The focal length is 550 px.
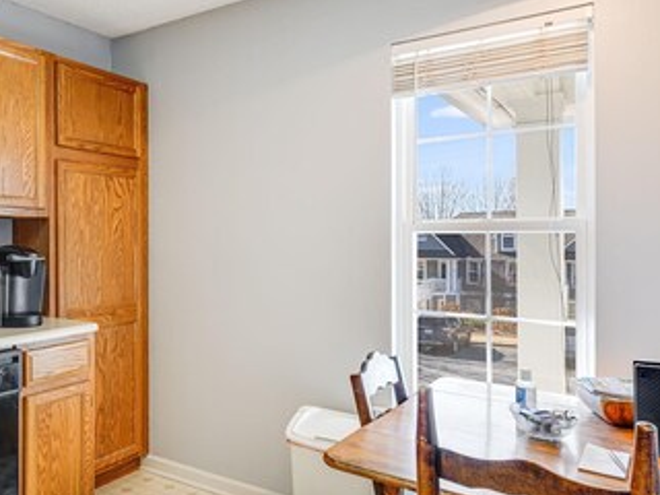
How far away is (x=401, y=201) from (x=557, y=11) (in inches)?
35.1

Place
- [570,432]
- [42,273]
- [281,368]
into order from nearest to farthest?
[570,432] < [42,273] < [281,368]

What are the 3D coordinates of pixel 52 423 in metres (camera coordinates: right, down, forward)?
(-1.18, 0.75, 2.13)

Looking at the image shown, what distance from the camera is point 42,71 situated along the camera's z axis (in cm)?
238

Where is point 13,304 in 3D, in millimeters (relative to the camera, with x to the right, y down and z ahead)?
(-1381, 248, 2172)

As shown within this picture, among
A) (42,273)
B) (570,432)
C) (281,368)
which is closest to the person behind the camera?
(570,432)

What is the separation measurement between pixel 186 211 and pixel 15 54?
1.14 meters

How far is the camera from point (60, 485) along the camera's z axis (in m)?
2.16

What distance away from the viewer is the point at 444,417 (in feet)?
6.29

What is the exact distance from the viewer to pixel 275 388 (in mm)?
2731

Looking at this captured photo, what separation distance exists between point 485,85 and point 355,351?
1.24 meters

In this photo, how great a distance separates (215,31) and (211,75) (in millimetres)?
226

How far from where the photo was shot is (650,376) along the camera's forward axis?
1.75m

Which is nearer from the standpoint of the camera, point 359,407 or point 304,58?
point 359,407

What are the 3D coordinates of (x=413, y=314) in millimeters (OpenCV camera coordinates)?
(338, 297, 2517)

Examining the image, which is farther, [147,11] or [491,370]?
[147,11]

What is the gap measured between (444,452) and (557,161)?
1498 mm

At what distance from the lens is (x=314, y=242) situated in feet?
8.65

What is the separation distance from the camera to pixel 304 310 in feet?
8.75

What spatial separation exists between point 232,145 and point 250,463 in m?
1.65

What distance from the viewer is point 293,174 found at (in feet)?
8.79

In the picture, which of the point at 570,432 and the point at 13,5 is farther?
the point at 13,5
